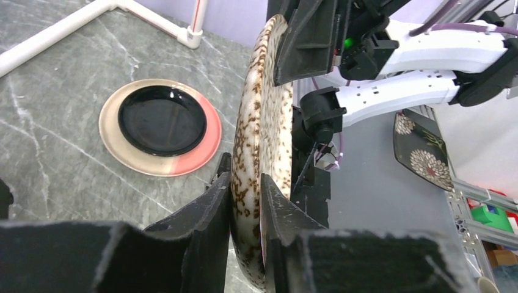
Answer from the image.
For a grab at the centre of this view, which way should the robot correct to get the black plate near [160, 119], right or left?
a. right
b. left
b. left
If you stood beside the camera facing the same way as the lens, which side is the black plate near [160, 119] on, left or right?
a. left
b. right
a. left
